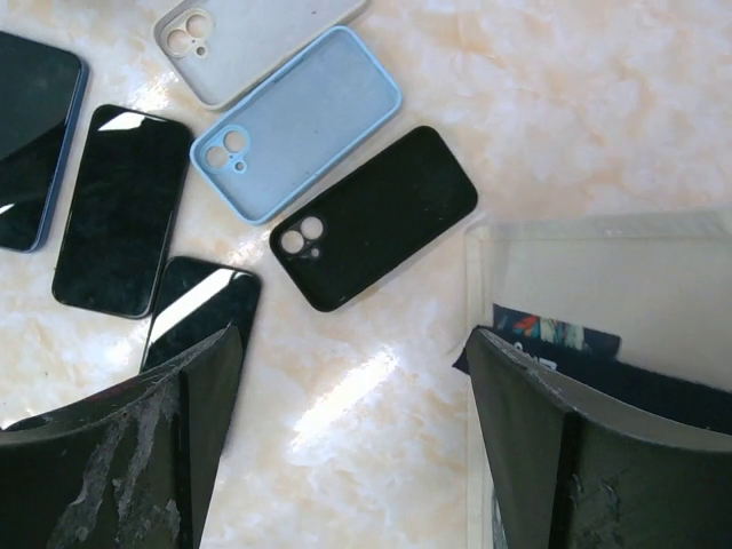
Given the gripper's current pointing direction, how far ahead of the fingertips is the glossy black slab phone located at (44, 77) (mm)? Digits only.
229
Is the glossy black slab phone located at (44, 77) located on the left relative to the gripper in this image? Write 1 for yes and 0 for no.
1
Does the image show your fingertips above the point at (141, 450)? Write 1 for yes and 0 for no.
1
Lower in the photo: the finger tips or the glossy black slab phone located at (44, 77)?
the finger tips
